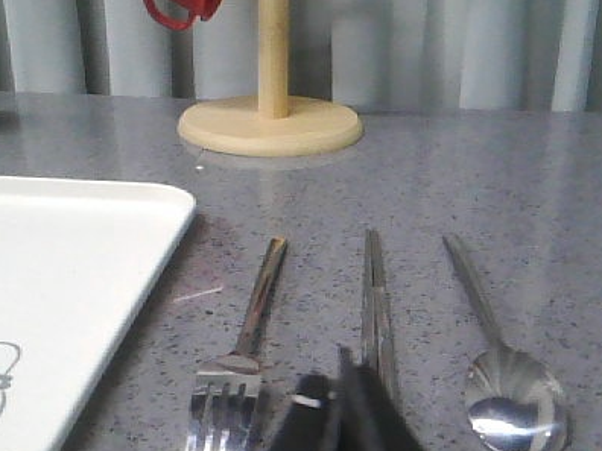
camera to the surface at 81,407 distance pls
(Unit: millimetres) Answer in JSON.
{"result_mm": 259}
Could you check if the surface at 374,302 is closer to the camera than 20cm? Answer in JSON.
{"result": false}
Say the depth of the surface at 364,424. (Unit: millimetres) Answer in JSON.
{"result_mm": 93}
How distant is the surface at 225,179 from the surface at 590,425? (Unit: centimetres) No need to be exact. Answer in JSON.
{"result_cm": 30}
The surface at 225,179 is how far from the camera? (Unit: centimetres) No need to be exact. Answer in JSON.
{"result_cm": 50}
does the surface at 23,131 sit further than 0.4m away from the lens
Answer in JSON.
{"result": true}
